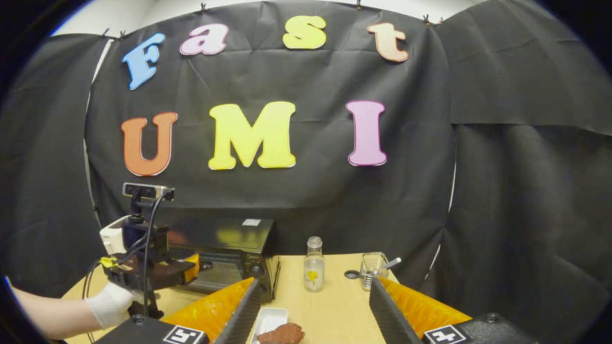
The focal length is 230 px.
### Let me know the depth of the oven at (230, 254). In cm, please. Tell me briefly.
Looking through the camera, the oven at (230, 254) is about 47.1 centimeters away.

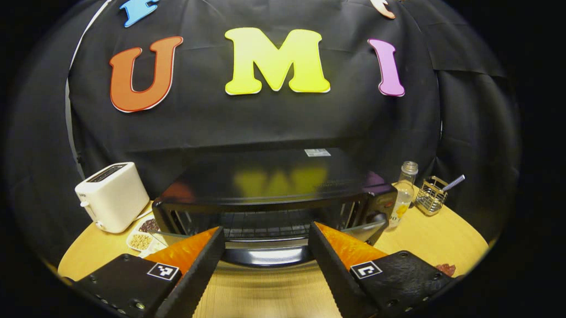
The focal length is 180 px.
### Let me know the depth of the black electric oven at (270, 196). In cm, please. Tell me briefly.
Looking through the camera, the black electric oven at (270, 196) is about 18.8 centimeters away.

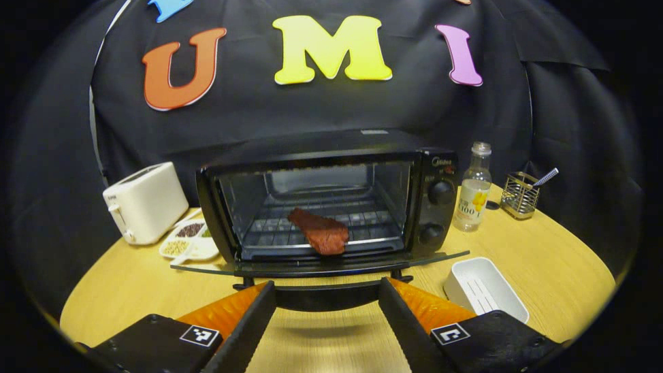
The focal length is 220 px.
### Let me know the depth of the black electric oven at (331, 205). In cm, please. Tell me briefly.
Looking through the camera, the black electric oven at (331, 205) is about 40.8 centimeters away.

